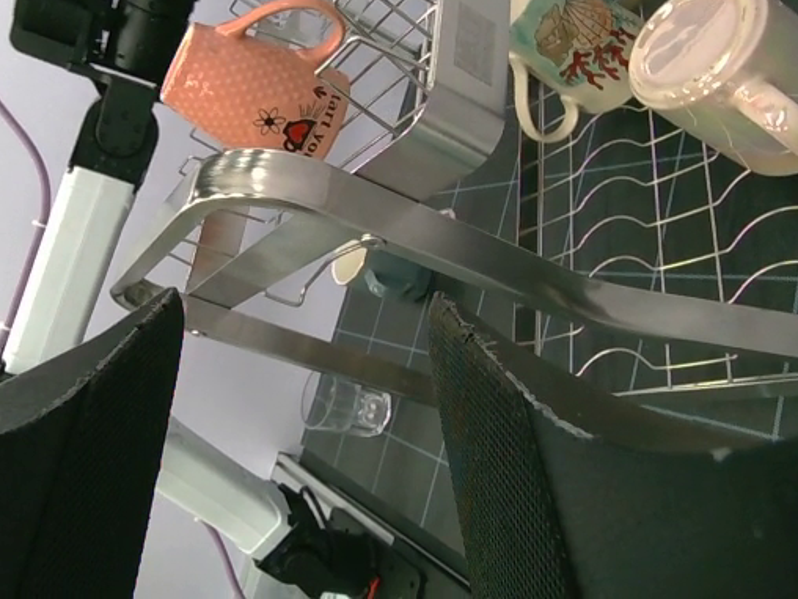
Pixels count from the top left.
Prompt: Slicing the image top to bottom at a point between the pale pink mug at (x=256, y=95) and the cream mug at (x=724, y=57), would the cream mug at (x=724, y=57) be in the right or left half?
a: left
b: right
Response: b

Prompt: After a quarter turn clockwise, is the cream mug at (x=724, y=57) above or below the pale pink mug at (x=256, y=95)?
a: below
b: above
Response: a

